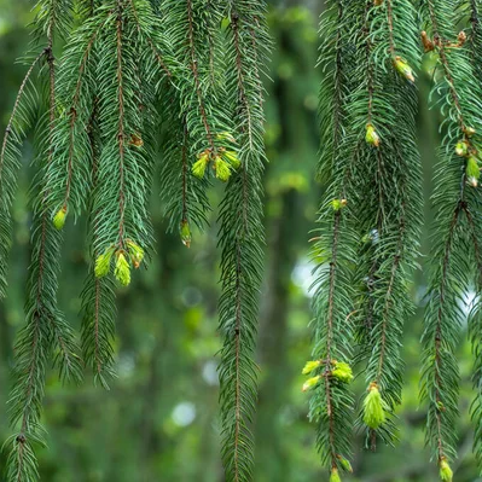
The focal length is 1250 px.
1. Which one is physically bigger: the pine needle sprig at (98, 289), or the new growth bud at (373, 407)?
The pine needle sprig
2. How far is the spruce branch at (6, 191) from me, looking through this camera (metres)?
0.716 meters
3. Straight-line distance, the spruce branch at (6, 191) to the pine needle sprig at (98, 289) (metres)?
0.077 meters
